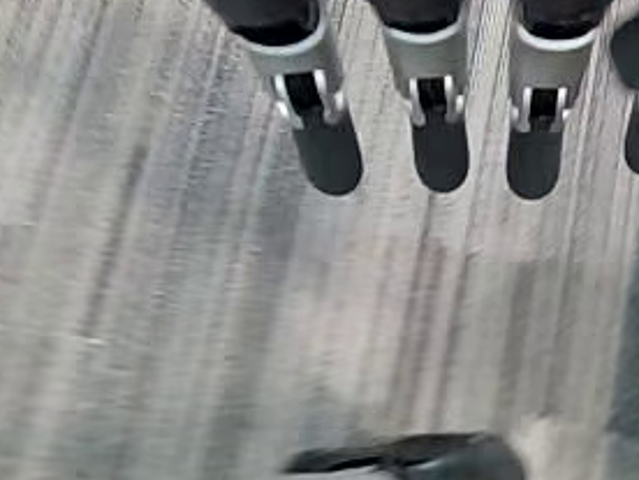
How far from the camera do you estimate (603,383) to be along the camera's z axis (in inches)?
19.00

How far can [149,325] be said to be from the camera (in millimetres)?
508

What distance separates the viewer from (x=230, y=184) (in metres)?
0.522

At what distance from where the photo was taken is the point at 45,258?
52.0 cm

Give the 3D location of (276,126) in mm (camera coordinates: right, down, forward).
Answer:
(-29, -83, 528)

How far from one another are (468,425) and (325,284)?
14.3cm

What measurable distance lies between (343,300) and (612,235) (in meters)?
0.209

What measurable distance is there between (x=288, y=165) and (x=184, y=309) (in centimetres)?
12.3

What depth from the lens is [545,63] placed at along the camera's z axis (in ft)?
0.477

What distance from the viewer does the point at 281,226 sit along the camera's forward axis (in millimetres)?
515

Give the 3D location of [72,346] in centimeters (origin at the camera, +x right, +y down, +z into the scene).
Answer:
(-15.8, 7.1, 50.9)

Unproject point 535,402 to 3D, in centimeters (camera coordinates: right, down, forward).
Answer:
(15.5, 11.7, 48.4)

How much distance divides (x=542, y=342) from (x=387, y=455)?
0.138 meters

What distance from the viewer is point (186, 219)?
1.702 ft

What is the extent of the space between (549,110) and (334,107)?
5.1cm

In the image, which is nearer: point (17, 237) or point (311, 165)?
point (311, 165)

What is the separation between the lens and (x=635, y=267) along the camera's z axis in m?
0.496

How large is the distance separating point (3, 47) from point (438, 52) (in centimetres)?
47.2

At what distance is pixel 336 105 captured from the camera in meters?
0.162

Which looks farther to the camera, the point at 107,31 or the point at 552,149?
the point at 107,31

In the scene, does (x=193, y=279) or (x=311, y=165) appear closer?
(x=311, y=165)
